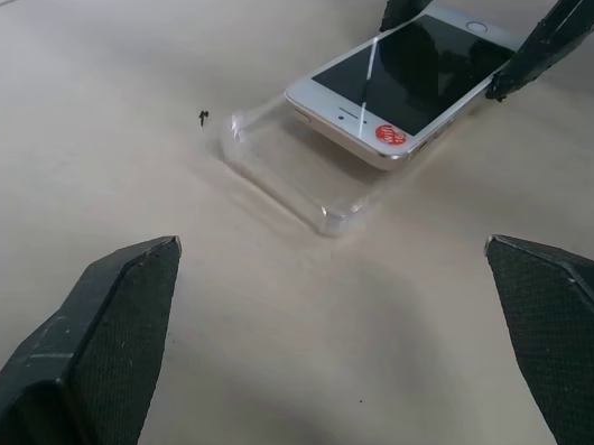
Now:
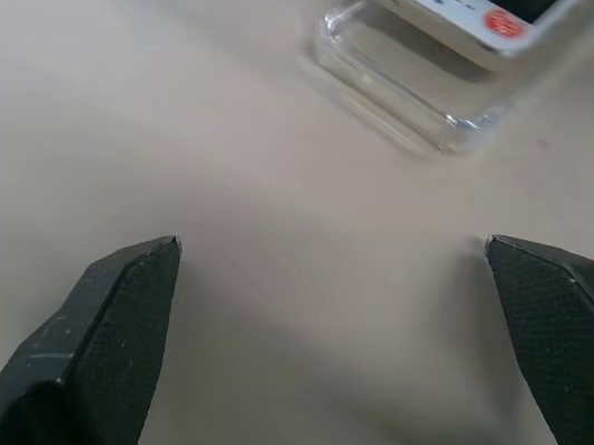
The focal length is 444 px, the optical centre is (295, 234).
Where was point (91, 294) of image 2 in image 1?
on the gripper
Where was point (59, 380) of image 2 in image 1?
on the gripper
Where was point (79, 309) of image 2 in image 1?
on the gripper
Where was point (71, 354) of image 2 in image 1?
on the gripper
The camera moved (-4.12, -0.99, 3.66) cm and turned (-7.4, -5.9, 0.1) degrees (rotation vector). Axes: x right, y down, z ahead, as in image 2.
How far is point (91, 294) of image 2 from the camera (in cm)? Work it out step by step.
Same point in image 1: it moves with the camera, so can't triangulate
Depth ≈ 6.7 cm
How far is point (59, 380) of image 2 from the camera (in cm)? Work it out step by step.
Same point in image 1: it moves with the camera, so can't triangulate
Depth ≈ 5.4 cm
